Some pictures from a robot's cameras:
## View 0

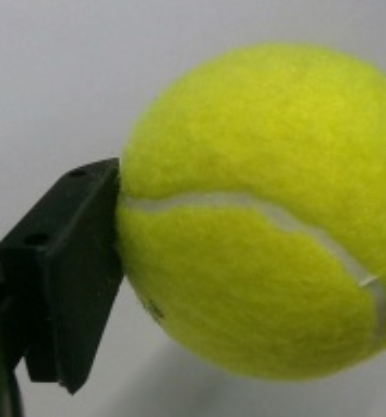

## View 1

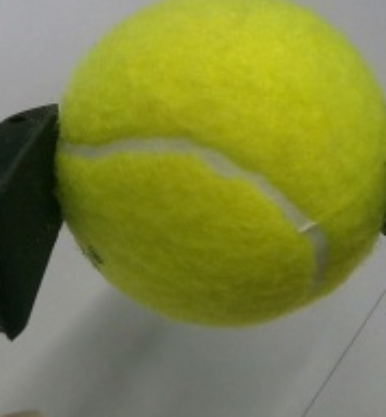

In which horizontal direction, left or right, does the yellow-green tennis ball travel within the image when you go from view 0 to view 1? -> left
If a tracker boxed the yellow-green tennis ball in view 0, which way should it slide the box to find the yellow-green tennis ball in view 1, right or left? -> left
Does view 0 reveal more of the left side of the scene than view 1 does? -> yes
